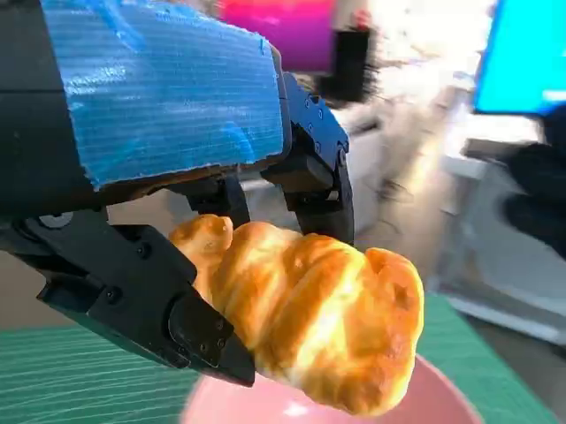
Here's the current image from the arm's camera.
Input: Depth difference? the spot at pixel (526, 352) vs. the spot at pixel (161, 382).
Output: ~0.917 metres
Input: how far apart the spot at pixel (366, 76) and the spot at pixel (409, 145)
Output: ~1.775 metres
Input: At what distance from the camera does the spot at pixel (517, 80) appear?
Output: ~0.987 metres
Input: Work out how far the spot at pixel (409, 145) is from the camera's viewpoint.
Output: ~3.156 metres
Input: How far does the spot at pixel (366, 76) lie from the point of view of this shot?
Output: ~1.560 metres
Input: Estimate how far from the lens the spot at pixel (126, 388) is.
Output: ~0.342 metres
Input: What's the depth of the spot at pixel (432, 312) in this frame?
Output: ~0.466 metres
